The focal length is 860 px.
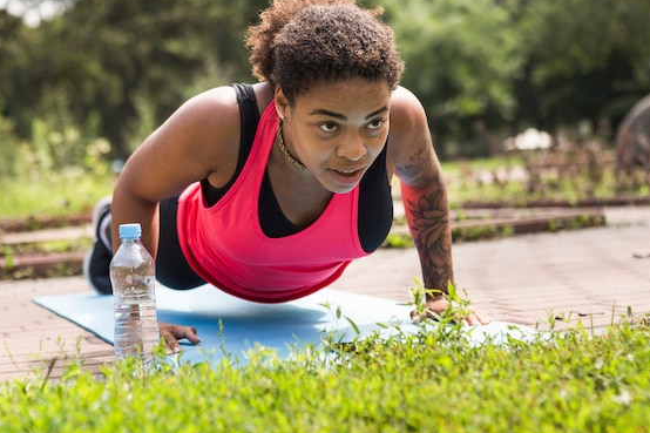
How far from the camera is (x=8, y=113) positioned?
1479 inches

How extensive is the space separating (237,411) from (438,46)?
39658mm

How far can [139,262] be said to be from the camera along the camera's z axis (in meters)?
3.74

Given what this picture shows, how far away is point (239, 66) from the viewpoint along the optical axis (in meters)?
40.7

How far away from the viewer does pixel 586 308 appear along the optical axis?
171 inches

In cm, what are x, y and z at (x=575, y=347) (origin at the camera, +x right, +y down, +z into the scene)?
(87, 46, 298)

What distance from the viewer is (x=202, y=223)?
4.32 meters

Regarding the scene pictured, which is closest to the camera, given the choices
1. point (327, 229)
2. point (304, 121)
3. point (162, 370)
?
point (162, 370)

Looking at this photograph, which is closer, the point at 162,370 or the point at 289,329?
the point at 162,370

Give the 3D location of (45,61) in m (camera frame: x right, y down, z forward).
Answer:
(-8.79, -4.87, 26.84)

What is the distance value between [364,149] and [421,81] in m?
38.1

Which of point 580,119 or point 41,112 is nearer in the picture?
point 41,112

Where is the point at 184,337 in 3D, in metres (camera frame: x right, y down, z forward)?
(-0.65, 0.56, 3.99)

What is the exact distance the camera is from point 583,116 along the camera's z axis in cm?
4518

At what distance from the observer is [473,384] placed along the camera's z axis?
8.35 ft

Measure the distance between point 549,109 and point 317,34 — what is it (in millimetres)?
46010

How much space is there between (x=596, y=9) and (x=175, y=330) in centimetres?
3801

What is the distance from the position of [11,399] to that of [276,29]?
6.19ft

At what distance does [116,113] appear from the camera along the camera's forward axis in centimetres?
3971

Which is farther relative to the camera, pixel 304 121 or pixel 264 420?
pixel 304 121

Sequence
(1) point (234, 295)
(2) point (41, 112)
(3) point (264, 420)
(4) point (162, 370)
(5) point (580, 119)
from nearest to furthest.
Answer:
(3) point (264, 420)
(4) point (162, 370)
(1) point (234, 295)
(2) point (41, 112)
(5) point (580, 119)

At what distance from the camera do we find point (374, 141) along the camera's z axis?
11.3ft

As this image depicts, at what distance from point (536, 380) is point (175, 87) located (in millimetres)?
36528
